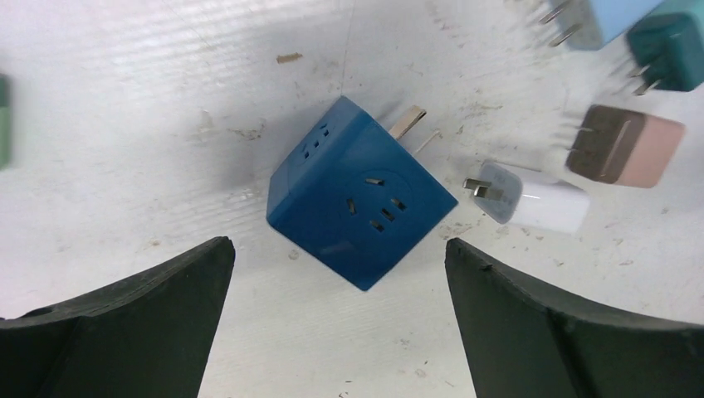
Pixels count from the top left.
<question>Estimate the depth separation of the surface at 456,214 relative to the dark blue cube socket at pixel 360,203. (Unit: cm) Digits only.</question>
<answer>8</answer>
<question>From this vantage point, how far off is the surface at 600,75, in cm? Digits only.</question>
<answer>20</answer>
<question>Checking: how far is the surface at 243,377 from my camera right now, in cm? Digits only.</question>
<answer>25</answer>
